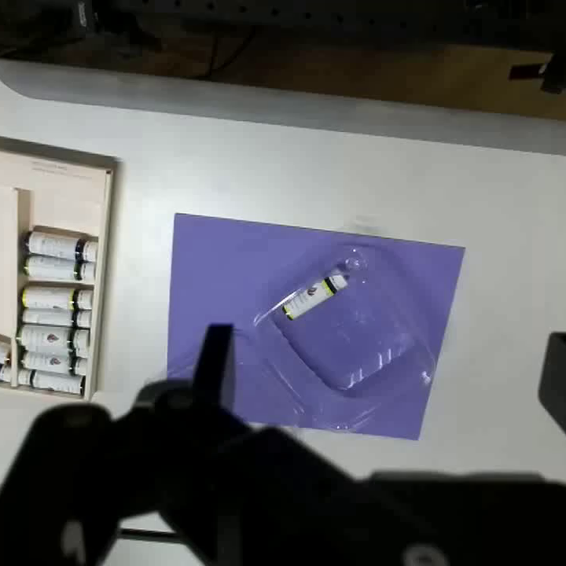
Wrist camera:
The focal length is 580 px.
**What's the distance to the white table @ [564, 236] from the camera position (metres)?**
0.649 m

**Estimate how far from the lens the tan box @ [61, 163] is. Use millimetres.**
598 mm

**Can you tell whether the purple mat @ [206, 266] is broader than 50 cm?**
no

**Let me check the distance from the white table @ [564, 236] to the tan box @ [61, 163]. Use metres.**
0.553 m

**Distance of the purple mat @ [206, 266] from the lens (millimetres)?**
660 mm

